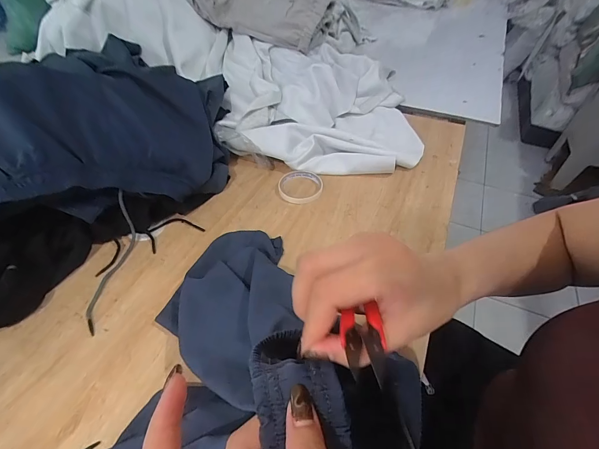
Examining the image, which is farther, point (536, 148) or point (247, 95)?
point (536, 148)

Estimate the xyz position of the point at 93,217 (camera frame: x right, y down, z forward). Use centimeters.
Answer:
(-32.5, -1.1, 48.6)

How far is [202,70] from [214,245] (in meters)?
0.502

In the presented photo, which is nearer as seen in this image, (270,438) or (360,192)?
(270,438)

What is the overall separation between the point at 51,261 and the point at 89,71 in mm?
345

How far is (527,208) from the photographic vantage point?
5.363ft

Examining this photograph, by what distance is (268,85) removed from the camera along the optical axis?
0.752 m

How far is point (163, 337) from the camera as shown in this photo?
1.389 ft

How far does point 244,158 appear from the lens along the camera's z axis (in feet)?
2.252

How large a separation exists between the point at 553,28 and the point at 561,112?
71.3cm

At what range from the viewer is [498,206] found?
178.2cm

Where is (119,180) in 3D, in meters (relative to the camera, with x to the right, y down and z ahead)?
(-0.277, -0.067, 0.476)

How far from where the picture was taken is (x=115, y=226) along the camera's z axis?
523mm

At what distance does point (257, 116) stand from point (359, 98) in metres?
0.301

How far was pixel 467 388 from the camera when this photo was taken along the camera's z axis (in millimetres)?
359

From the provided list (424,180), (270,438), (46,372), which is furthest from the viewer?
(424,180)

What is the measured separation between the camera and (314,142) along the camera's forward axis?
654 mm

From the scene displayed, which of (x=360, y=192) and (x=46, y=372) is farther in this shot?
(x=360, y=192)

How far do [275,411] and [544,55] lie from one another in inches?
111.63

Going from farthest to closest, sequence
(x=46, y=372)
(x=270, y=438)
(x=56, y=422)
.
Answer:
1. (x=46, y=372)
2. (x=56, y=422)
3. (x=270, y=438)

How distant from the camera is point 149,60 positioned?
29.01 inches

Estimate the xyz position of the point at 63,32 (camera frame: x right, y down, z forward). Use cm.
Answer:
(-54.3, -44.2, 70.6)

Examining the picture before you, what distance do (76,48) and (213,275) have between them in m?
0.678
